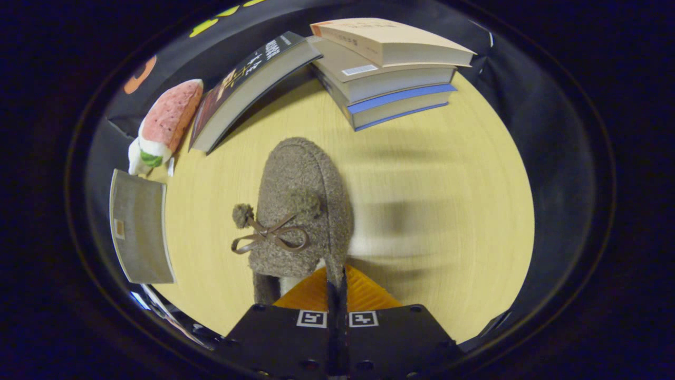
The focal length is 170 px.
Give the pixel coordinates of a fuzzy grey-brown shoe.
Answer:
(303, 200)

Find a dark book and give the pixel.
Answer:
(248,84)

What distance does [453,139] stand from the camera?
0.193 metres

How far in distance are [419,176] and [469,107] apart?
21.2 cm

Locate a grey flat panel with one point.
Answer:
(140,227)

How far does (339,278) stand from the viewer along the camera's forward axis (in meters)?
0.112

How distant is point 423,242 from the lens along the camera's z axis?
0.165 metres

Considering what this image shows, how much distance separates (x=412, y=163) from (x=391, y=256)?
0.125 m

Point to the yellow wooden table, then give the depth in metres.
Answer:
(448, 174), 0.182 metres

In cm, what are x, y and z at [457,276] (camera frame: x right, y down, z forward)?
(13.9, 11.5, 14.4)

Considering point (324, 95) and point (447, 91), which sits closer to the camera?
point (447, 91)

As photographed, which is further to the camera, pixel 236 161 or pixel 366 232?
pixel 236 161

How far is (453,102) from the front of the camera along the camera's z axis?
0.681 ft

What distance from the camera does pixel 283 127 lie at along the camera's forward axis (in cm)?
22.5

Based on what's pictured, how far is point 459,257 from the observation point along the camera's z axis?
15.3 cm

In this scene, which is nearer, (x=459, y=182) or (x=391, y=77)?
(x=391, y=77)

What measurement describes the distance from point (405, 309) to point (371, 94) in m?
0.221

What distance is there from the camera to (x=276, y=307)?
63 mm

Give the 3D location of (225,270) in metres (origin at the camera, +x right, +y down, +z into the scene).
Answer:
(-0.169, 0.128, 0.175)

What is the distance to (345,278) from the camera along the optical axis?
0.378 ft

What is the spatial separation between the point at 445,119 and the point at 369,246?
0.777 ft
